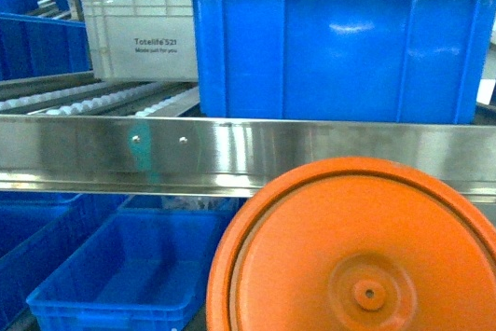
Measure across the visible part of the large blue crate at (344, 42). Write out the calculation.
True size ~ 32.1 cm
Edges: (195, 40), (487, 45)
Size in the image = sqrt((487 - 195)**2 + (45 - 40)**2) = 292 px
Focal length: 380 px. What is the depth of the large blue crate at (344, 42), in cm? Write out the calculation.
Depth = focal length * true size / size in the image = 380 * 32.1 / 292 = 41.8 cm
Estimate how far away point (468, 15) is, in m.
0.39
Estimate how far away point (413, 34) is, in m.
0.40
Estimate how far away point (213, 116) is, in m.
0.45
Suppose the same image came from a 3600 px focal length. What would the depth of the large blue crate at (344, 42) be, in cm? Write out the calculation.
Depth = focal length * true size / size in the image = 3600 * 32.1 / 292 = 395.8 cm
